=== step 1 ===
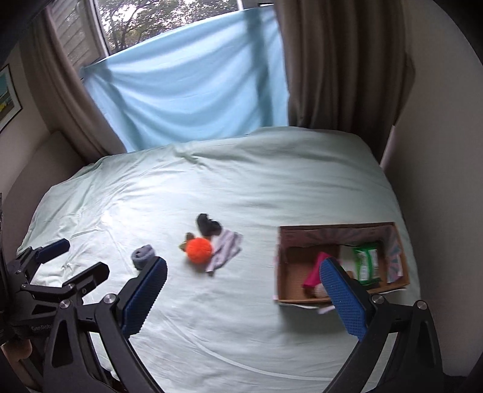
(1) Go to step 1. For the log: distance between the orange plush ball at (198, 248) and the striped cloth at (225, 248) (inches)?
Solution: The orange plush ball at (198, 248) and the striped cloth at (225, 248) are 3.0in apart.
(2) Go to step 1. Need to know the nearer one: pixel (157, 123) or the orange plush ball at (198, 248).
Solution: Comparing pixel (157, 123) with the orange plush ball at (198, 248), the nearer to the camera is the orange plush ball at (198, 248).
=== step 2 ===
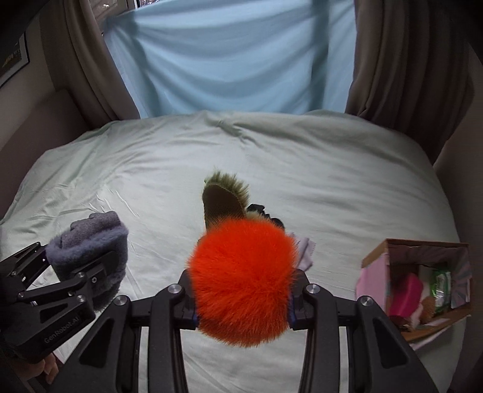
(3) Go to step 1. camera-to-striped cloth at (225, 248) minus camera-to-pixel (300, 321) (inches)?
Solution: The distance from the camera to the striped cloth at (225, 248) exceeds that to pixel (300, 321) by 6.0in.
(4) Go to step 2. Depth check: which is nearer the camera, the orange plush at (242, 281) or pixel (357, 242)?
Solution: In the depth comparison of the orange plush at (242, 281) and pixel (357, 242), the closer one is the orange plush at (242, 281).
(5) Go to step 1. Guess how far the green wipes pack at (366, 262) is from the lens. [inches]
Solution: From the lens, the green wipes pack at (366, 262) is about 14.3in away.
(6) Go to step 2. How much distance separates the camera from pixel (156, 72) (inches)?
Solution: Measured from the camera, pixel (156, 72) is 28.9in away.
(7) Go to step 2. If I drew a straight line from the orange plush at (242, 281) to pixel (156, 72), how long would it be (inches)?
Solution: The real-world distance between the orange plush at (242, 281) and pixel (156, 72) is approximately 44.0in.
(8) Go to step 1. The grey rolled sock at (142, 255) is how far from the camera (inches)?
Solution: The camera's distance to the grey rolled sock at (142, 255) comes out to 18.6in.
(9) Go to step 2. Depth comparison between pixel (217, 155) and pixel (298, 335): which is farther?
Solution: From the camera's viewpoint, the farther of pixel (217, 155) and pixel (298, 335) is pixel (217, 155).
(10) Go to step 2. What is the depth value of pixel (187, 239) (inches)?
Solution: Pixel (187, 239) has a depth from the camera of 15.0in.
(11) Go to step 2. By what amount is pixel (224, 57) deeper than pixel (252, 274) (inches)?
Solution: Along the viewing axis, pixel (224, 57) lies beyond pixel (252, 274) by 22.8in.
